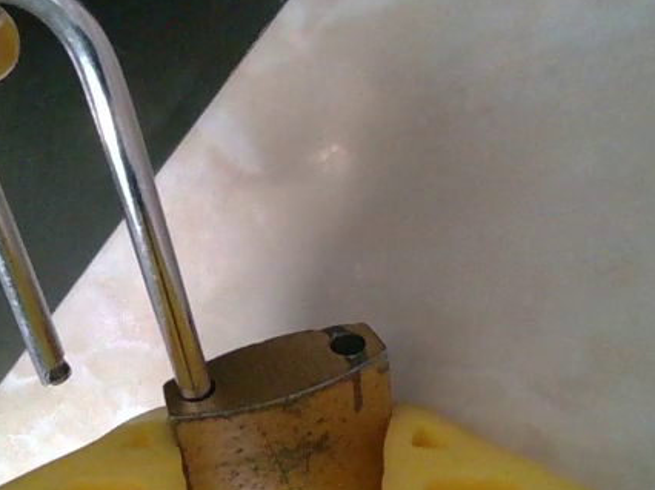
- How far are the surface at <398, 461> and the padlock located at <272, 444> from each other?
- Approx. 1.6 centimetres
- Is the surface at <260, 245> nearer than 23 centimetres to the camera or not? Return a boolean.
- True
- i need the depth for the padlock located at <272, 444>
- Approx. 7.8 centimetres
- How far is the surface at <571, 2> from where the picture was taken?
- Approx. 8.6 centimetres
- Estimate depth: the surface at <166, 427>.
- Approx. 8.2 centimetres
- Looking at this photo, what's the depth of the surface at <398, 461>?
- Approx. 7.7 centimetres
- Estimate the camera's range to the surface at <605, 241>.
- Approx. 8.6 centimetres
